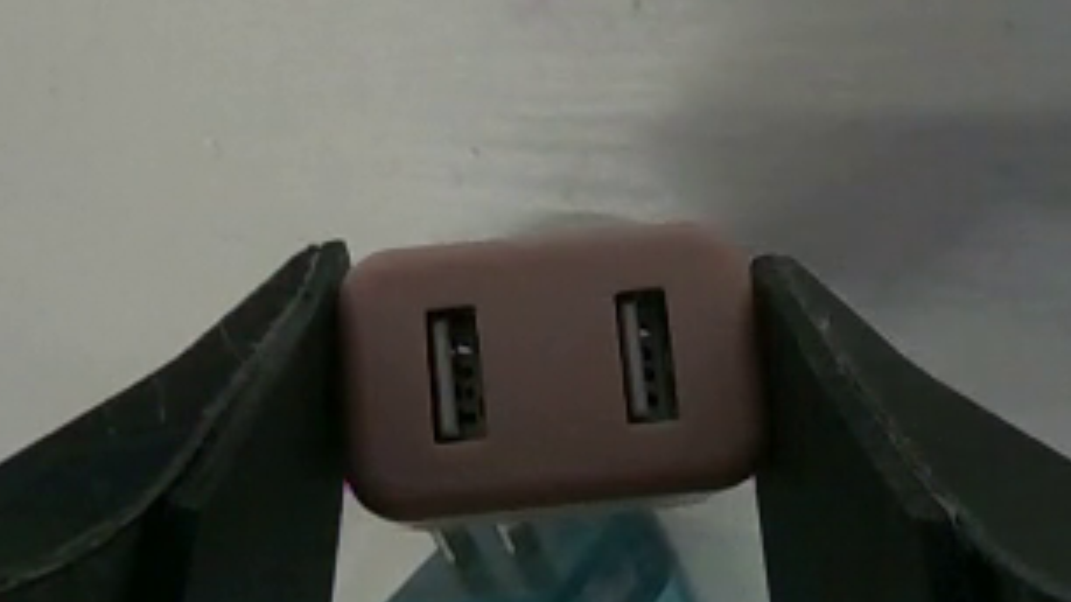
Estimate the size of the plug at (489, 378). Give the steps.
Actual size ~ 3.9 cm
Edges: (344, 394), (755, 349)
Size in pixels = sqrt((755 - 344)**2 + (394 - 349)**2) = 413 px
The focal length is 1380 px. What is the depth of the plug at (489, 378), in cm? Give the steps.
Depth = focal length * actual size / size in pixels = 1380 * 3.9 / 413 = 13.0 cm
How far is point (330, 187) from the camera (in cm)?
21.9
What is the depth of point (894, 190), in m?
0.170
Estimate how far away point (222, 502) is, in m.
0.088
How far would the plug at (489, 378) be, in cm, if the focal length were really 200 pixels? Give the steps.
Depth = focal length * actual size / size in pixels = 200 * 3.9 / 413 = 1.9 cm
